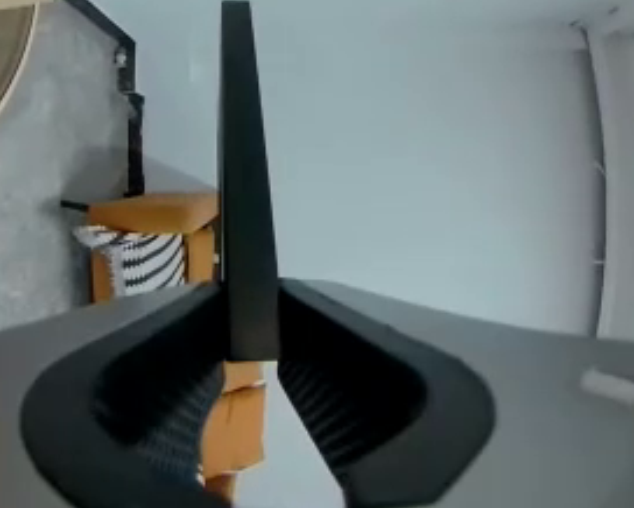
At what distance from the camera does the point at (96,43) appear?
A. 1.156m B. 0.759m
A.
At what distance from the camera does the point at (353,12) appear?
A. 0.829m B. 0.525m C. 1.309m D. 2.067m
C.
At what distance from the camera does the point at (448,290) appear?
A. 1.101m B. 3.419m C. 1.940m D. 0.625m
C.
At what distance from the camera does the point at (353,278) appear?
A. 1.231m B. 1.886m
B.
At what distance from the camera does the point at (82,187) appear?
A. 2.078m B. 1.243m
B.
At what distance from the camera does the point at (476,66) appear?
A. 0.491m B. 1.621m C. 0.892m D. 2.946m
B.
